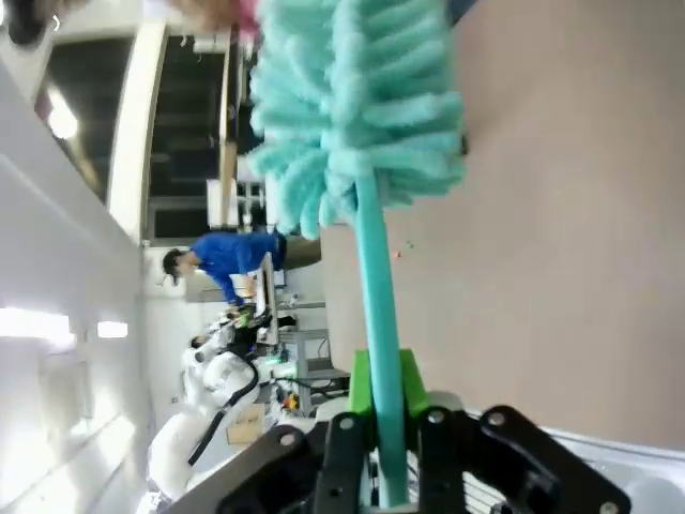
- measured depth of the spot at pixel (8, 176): 70.3 in
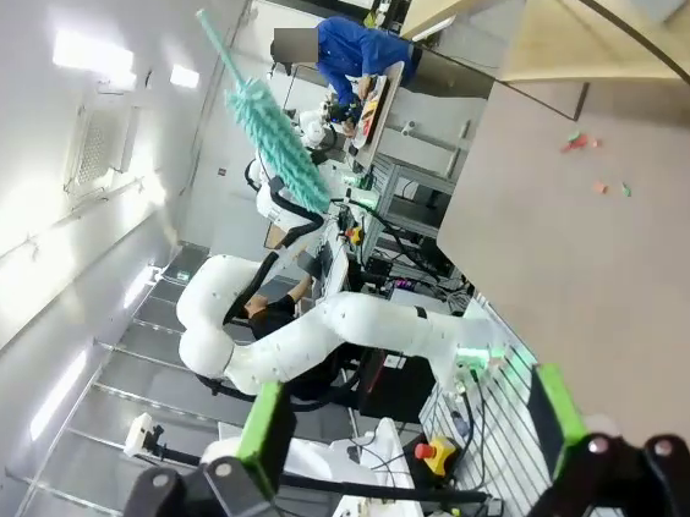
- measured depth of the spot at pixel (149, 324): 183.9 in
